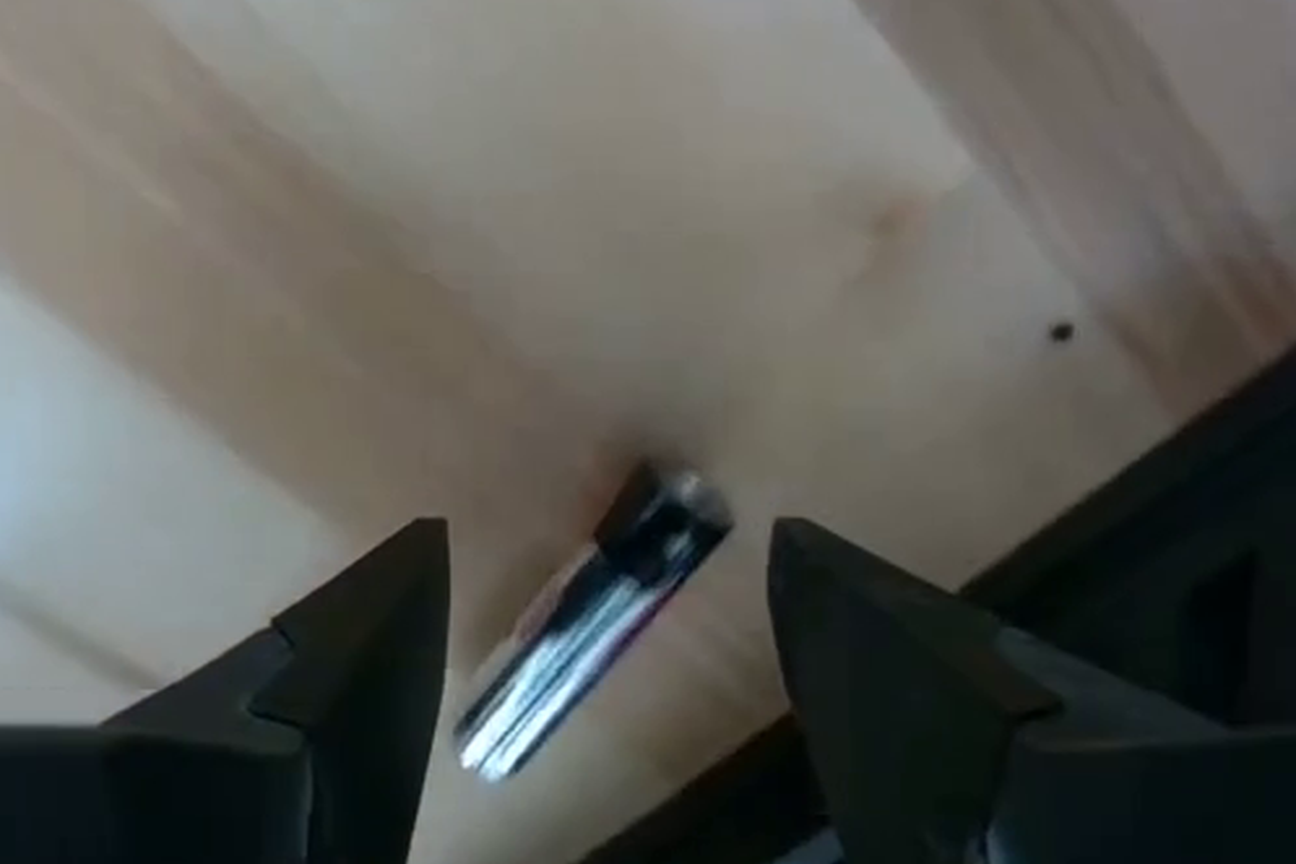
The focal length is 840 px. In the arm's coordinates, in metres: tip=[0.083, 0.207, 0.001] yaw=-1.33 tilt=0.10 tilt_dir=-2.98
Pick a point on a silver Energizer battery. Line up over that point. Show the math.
Silver Energizer battery: pixel (662, 529)
Going straight down, the gripper lands at: (609, 555)
Offset right in the image: about 0.007 m
Offset up in the image: about 0.004 m
Image right, in the arm's axes = (cos(yaw), sin(yaw)) = (cos(-1.33), sin(-1.33)) = (0.238, -0.971)
Image up, in the arm's axes = (-sin(yaw), cos(yaw)) = (0.971, 0.238)
Move = offset right * image right + offset up * image up = 0.007 * (0.238, -0.971) + 0.004 * (0.971, 0.238) = (0.006, -0.006) m
New position = tip + move = (0.083, 0.207) + (0.006, -0.006) = (0.089, 0.201) m
Length of the move = sqrt(0.006^2 + (-0.006)^2) = 0.008 m
Lined up before the move (within 0.02 m)? 0.008 < 0.02, so yes
